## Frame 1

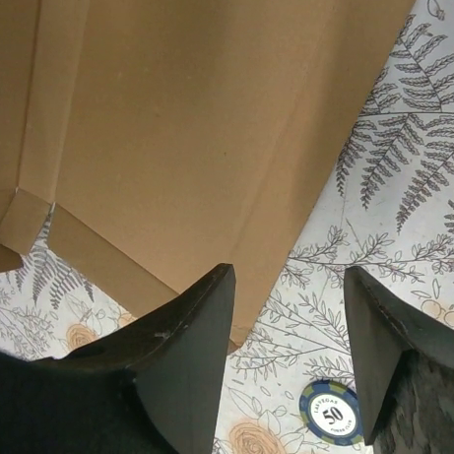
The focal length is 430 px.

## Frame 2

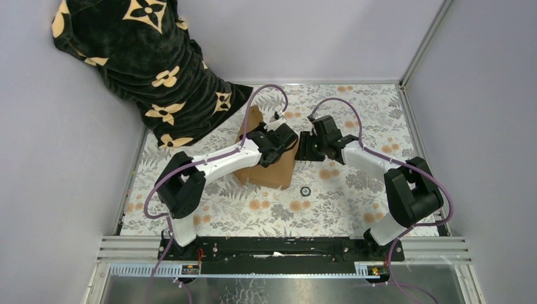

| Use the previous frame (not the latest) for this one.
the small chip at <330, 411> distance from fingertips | 12 centimeters. |
